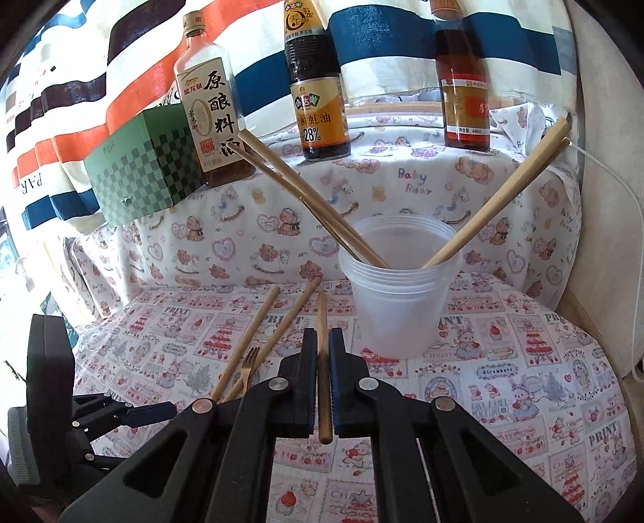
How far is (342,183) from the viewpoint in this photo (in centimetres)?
24.6

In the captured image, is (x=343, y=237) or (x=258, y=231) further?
(x=258, y=231)

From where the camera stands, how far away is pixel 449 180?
0.732ft

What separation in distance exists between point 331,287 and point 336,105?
22.1 cm

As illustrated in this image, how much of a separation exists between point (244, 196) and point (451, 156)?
235 mm

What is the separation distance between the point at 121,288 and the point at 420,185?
0.57 meters

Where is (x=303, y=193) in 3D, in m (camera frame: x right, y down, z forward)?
(-0.013, -0.056, 0.172)

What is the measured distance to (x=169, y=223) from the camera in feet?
0.96

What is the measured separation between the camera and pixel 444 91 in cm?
20.9

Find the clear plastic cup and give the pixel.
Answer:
[398, 297]

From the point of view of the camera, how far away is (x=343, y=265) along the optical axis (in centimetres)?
18.1

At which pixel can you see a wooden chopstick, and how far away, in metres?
(323,386), 0.088 metres

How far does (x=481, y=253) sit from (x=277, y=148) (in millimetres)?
319

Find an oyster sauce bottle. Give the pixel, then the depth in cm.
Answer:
(318,92), 21.6 cm

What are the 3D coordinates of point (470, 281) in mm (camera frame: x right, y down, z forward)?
(187, 13, 272)

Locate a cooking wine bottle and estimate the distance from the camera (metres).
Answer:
[213,120], 0.227 metres

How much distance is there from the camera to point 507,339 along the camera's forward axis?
190 mm

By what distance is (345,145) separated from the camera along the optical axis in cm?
26.3

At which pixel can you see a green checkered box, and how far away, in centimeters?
[145, 169], 22.7 centimeters

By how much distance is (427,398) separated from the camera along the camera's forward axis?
167mm

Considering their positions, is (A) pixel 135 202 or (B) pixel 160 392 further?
(A) pixel 135 202
